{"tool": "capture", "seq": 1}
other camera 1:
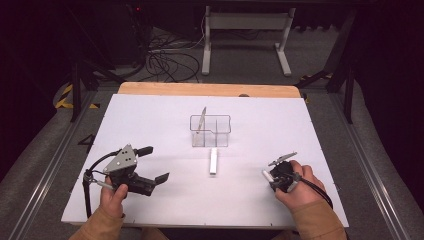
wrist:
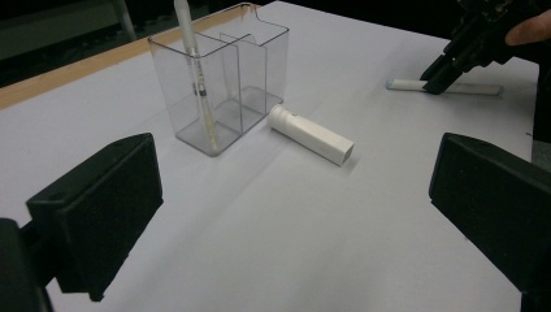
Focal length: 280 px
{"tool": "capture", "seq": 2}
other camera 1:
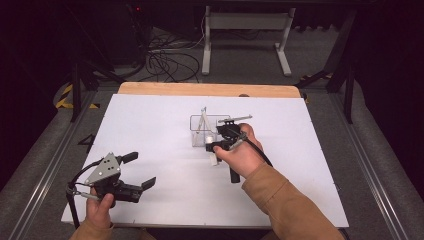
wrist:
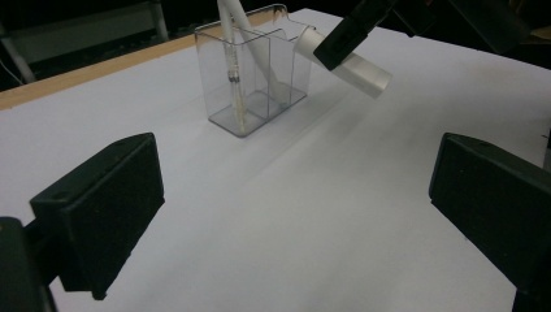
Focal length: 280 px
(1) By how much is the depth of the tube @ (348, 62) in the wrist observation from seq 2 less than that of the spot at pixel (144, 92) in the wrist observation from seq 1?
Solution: 10.9 centimeters.
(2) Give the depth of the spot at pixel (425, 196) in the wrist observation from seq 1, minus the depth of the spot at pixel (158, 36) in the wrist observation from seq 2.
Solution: -160.3 centimeters.
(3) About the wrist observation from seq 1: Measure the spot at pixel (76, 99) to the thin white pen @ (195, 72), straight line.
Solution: About 22.1 centimeters.
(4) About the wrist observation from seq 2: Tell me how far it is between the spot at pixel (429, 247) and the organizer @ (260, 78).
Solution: About 20.7 centimeters.
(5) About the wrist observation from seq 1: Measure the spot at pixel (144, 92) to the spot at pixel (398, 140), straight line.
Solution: About 30.8 centimeters.
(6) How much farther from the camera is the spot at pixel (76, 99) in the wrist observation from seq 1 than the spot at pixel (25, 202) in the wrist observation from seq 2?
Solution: 10.4 centimeters.
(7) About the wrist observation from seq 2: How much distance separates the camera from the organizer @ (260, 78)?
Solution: About 28.0 centimeters.
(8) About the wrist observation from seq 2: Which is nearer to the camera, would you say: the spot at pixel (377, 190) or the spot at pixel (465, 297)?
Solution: The spot at pixel (465, 297).
